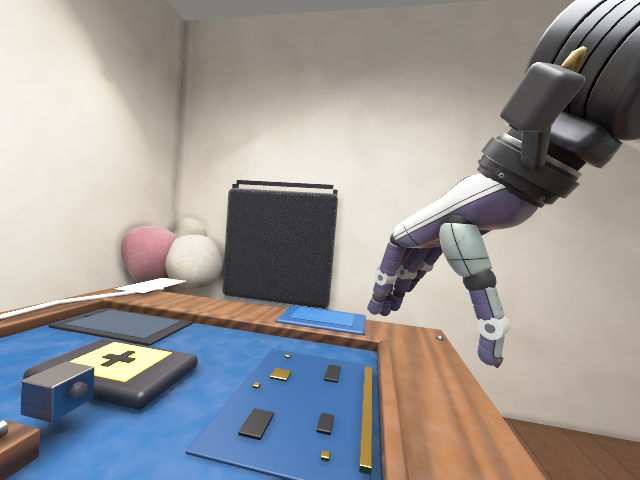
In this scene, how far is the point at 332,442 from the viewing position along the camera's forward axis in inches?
15.52

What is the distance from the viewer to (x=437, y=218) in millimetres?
226

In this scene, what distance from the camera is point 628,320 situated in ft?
5.038

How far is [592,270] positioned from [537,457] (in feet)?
3.395

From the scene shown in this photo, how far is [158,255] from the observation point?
5.419 ft

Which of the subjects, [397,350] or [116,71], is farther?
[116,71]

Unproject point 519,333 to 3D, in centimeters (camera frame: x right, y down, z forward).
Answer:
(118.4, 55.5, 164.0)

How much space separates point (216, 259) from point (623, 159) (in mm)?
2435

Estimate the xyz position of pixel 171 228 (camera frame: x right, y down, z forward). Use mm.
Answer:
(-1090, -84, 2028)

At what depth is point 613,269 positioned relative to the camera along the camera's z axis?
154.1 centimetres

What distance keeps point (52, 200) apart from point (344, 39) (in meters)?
1.841

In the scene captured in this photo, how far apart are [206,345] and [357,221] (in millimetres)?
1293

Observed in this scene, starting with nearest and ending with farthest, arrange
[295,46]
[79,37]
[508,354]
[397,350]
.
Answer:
[397,350] < [79,37] < [508,354] < [295,46]

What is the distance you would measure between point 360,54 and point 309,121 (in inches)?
20.38

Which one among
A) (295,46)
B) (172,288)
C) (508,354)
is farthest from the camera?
(172,288)

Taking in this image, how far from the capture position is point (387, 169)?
68.88 inches

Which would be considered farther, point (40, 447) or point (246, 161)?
point (246, 161)

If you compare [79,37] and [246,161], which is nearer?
[79,37]

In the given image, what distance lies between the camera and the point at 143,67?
1.676m

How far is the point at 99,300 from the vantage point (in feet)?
2.827

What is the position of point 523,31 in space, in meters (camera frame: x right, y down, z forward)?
(1.167, -1.196, 1.585)

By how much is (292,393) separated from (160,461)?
0.706ft

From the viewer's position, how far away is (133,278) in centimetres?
173.8
